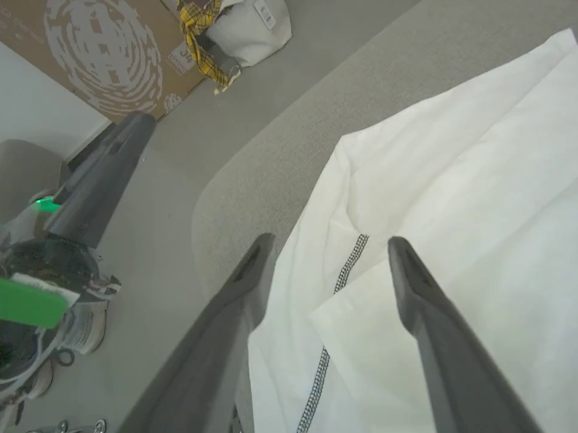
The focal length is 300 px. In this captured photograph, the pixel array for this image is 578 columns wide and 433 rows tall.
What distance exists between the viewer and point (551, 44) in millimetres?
218

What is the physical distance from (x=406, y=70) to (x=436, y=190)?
0.153 meters

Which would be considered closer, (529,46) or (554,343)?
(554,343)

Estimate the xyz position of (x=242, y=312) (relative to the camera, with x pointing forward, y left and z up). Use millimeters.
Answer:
(82, 12, -26)

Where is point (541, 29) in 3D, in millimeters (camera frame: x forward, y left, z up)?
(232, -225, 168)

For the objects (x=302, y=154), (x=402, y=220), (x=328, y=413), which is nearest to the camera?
(x=328, y=413)

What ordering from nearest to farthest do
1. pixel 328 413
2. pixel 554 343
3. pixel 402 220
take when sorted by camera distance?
pixel 554 343
pixel 328 413
pixel 402 220

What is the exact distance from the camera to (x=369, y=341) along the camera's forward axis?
18.3 cm

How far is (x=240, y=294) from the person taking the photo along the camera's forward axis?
0.086m

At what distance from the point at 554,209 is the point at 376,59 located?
243mm

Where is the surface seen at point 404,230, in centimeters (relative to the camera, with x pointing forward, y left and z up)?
(20.6, -8.3, -1.0)

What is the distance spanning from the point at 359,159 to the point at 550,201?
5.66 inches

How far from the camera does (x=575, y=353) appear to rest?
0.129 meters

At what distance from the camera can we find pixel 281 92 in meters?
1.046

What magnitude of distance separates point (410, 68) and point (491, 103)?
0.314ft

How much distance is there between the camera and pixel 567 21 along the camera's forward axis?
0.224 meters

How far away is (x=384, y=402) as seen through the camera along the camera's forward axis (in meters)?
0.164

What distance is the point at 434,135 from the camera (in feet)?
0.764

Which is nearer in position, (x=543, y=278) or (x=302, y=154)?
(x=543, y=278)

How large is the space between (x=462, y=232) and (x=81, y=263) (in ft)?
0.769

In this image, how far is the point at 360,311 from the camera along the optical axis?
195 mm

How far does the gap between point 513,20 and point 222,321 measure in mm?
362

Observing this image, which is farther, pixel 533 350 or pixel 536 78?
pixel 536 78
